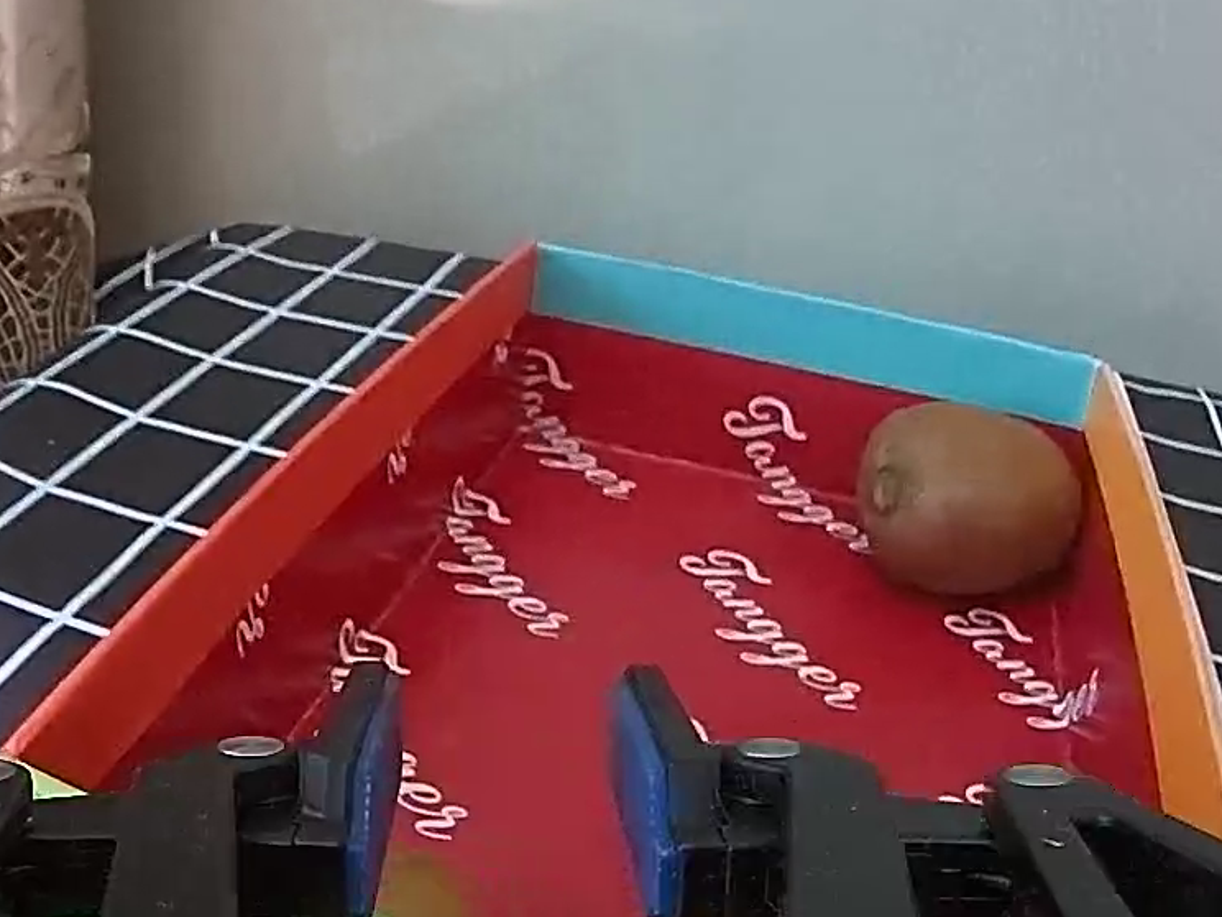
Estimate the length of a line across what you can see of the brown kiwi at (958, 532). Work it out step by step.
True span ≈ 4.9 cm
Opposite edges: (939, 599), (995, 411)
Span in the image = √((995 - 939)² + (599 - 411)²) = 196 px
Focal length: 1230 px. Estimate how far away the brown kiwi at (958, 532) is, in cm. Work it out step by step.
Distance = focal length × true span / span in the image = 1230 × 4.9 / 196 = 30.8 cm
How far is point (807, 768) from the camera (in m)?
0.10
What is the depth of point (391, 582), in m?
0.29
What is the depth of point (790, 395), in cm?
34.0
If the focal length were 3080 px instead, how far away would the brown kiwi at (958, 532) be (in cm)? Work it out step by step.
Distance = focal length × true span / span in the image = 3080 × 4.9 / 196 = 77.0 cm
